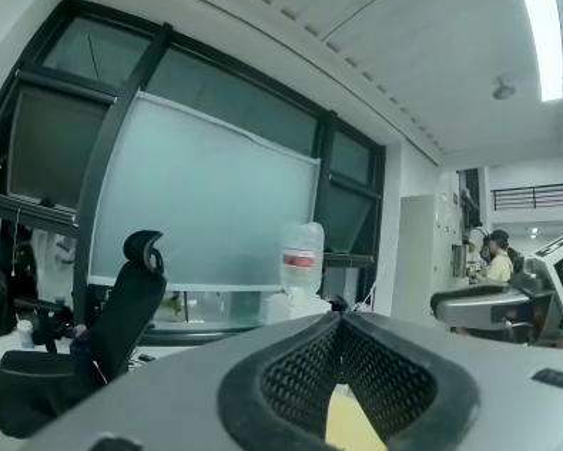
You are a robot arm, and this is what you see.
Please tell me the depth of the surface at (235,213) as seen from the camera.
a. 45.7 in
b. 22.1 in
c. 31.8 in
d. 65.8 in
d.
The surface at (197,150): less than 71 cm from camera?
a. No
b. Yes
a.
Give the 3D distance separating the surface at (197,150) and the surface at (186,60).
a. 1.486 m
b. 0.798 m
b.
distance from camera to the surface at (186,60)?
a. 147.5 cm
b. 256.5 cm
a.
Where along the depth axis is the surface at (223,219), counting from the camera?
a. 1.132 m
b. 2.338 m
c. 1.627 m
c.
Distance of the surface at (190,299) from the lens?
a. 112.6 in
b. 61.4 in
b.
